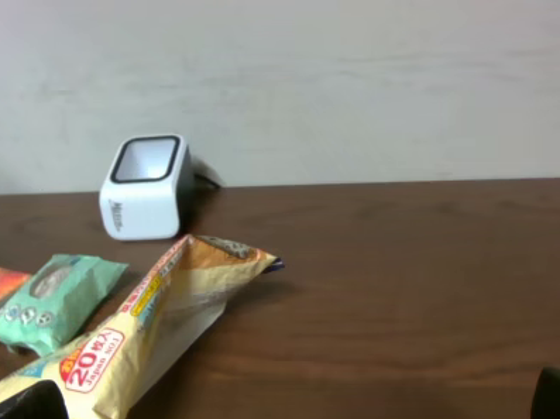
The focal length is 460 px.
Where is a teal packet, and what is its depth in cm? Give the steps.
Position in the image: (43, 315)
Opposite edges: (9, 346), (104, 259)
Apparent span = √((104 − 9)² + (346 − 259)²) = 129 px
Actual span ≈ 10.4 cm
Distance = focal length × actual span / apparent span = 460 × 10.4 / 129 = 37.1 cm
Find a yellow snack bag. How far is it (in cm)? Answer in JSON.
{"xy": [112, 364], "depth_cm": 24.8}
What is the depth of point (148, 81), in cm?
57.7
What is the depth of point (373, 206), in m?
0.545
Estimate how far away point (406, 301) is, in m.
0.386
